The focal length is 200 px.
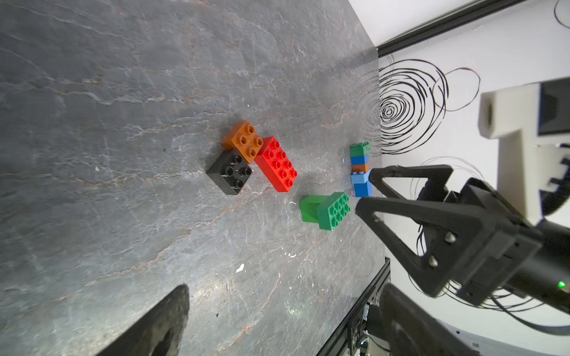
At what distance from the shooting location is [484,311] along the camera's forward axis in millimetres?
594

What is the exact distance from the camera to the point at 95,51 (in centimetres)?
13.4

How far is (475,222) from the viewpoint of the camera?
0.403ft

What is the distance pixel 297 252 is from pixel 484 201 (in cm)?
22.2

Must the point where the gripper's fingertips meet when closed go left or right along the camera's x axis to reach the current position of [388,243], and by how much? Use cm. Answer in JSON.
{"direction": "right", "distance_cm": 8.5}

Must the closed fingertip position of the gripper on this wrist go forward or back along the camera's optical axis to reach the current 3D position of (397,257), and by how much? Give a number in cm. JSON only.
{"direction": "forward", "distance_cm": 6.3}

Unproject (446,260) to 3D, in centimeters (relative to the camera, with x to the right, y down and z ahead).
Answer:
(11.2, 5.1, 13.6)

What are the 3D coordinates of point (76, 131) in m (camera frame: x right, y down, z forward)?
(-0.131, -0.029, 0.127)

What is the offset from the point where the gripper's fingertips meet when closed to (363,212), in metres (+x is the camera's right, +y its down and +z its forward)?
(0.068, -0.025, 0.074)

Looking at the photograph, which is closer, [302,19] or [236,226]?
[236,226]

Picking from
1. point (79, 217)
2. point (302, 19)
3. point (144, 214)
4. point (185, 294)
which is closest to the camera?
point (185, 294)

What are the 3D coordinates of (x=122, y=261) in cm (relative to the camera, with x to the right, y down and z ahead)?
(-11.5, 5.5, 14.2)

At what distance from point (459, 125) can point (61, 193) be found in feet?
2.859

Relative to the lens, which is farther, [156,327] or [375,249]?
[375,249]

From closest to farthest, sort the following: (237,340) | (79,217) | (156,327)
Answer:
(156,327) < (79,217) < (237,340)

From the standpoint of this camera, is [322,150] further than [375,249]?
No

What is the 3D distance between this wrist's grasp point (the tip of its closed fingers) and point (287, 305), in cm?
22.1

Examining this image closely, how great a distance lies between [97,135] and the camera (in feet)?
0.440

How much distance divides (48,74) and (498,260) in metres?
0.300

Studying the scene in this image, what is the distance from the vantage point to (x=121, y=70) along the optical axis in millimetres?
145

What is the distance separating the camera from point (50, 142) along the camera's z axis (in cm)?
11.8

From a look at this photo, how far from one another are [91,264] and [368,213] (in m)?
0.202

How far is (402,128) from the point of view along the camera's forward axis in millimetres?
723

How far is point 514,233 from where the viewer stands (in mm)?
118

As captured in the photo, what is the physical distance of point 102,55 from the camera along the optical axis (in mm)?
137

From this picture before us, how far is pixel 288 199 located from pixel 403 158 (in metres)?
0.615

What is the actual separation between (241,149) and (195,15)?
0.126m
